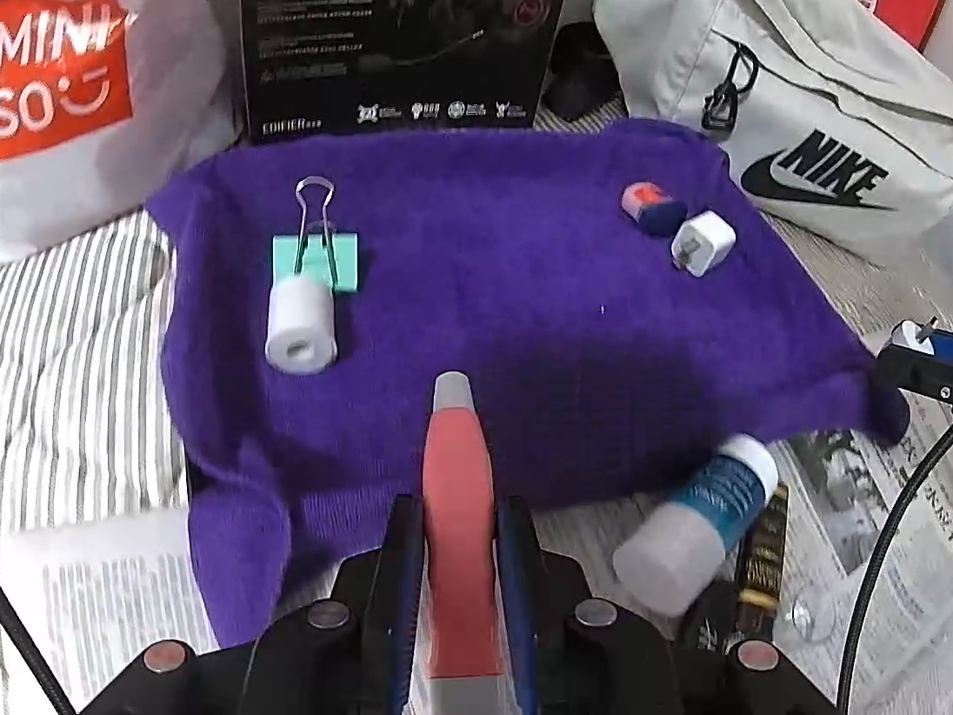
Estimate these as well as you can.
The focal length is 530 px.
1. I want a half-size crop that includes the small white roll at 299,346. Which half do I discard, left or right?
right
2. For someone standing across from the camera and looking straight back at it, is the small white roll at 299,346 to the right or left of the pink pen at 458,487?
right
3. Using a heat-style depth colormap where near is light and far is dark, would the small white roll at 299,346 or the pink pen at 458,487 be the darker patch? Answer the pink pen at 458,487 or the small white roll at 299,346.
the small white roll
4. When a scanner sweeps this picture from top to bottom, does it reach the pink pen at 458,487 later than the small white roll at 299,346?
yes
